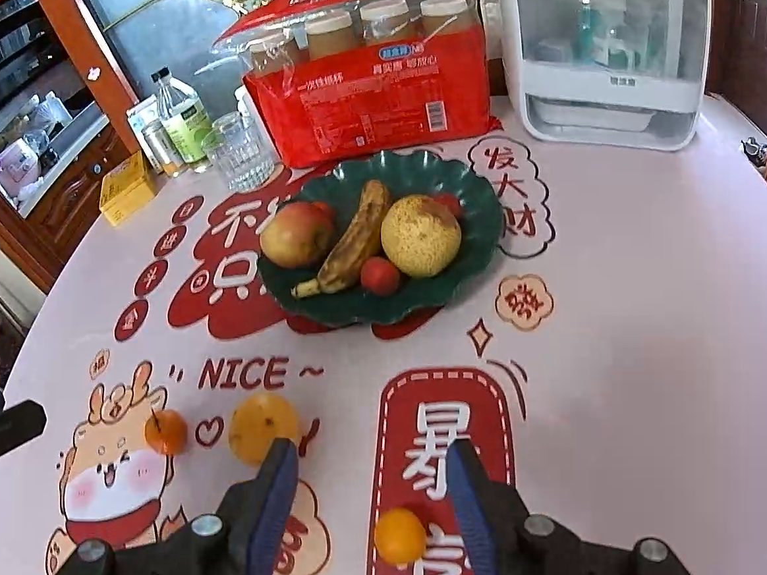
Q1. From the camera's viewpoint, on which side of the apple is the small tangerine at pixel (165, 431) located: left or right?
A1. Left

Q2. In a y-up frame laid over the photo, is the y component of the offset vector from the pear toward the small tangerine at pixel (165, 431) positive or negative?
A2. Negative

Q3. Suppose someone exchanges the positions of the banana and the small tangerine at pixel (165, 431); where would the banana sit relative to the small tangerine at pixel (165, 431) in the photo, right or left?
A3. Left

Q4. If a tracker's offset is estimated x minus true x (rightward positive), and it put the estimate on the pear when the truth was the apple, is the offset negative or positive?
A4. Positive

